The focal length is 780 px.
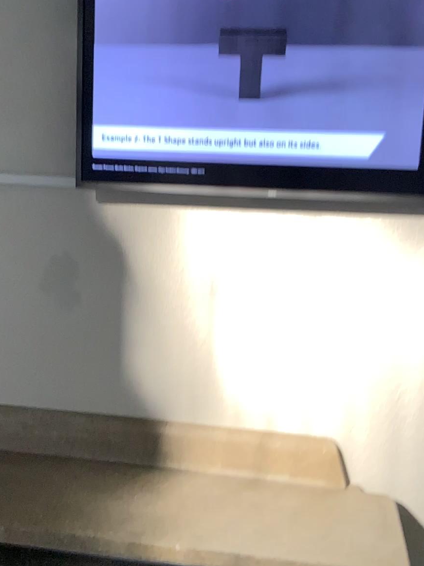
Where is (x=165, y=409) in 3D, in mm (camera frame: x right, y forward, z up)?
(-161, 2677, -432)

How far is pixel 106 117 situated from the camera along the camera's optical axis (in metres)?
2.44

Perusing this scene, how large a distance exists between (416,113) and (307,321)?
72cm

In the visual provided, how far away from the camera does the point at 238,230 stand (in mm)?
2541

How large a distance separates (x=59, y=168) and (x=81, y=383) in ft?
2.44

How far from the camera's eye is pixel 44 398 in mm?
2725

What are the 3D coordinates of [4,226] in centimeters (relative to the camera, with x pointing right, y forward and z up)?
(-71, 263, 19)

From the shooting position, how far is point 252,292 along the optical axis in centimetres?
256

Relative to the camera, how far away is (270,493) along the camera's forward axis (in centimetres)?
247

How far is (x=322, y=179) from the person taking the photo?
2.37m

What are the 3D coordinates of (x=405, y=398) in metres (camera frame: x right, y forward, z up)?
(0.62, 2.55, -0.37)

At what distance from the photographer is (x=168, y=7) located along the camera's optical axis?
7.75ft

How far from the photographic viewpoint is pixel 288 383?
102 inches

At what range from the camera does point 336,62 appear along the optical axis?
2318 mm

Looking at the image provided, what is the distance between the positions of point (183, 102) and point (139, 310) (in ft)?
2.30
